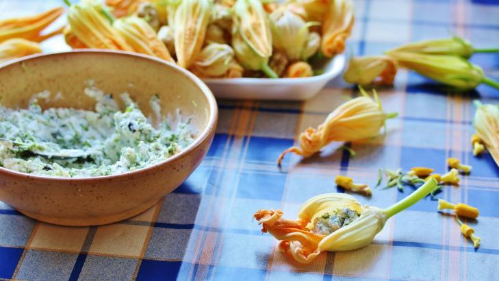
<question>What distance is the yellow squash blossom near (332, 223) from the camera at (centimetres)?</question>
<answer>70.9</answer>
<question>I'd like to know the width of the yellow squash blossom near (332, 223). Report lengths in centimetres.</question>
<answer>4.1</answer>
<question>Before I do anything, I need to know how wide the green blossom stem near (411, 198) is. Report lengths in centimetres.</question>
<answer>0.8</answer>
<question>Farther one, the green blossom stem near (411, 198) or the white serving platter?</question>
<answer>white serving platter</answer>
